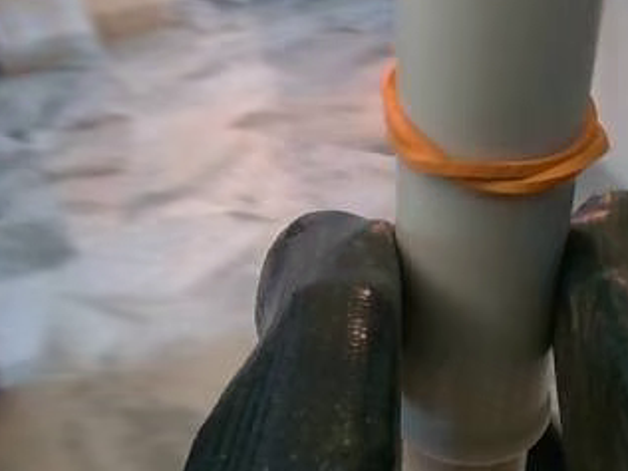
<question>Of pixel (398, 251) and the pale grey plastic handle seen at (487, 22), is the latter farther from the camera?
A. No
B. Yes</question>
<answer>A.</answer>
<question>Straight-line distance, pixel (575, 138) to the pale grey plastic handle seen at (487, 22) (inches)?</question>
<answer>0.7 in</answer>
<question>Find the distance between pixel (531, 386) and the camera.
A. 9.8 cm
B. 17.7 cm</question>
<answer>A.</answer>
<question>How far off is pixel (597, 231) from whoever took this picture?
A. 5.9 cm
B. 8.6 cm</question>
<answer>B.</answer>
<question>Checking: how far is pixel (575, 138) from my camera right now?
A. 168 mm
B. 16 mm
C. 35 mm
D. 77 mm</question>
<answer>D.</answer>
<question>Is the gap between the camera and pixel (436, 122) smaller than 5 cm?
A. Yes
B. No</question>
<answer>B.</answer>
